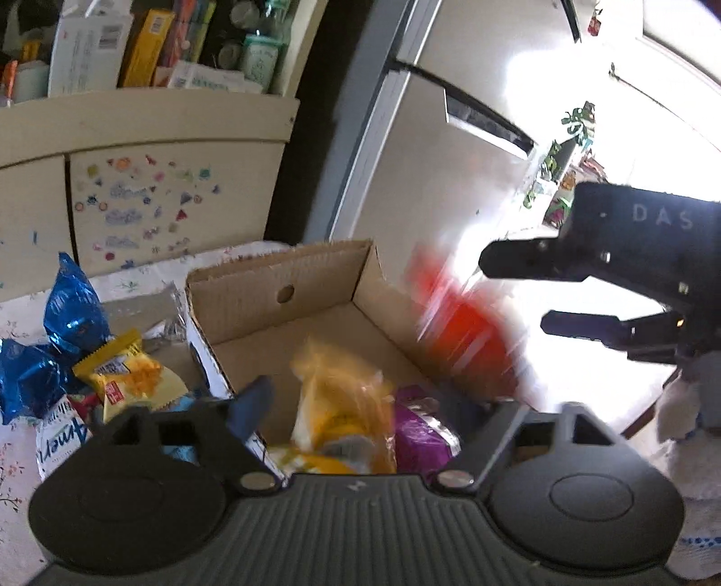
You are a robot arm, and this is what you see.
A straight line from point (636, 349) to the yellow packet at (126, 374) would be 0.313m long.
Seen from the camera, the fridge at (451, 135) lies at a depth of 0.429m.
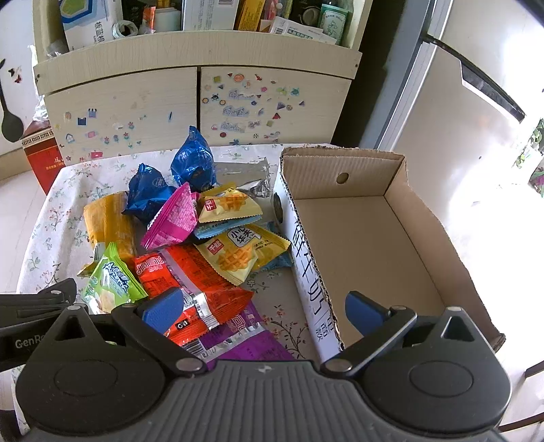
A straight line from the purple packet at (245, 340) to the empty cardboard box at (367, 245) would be 0.197m long.
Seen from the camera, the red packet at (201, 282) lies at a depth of 0.214m.
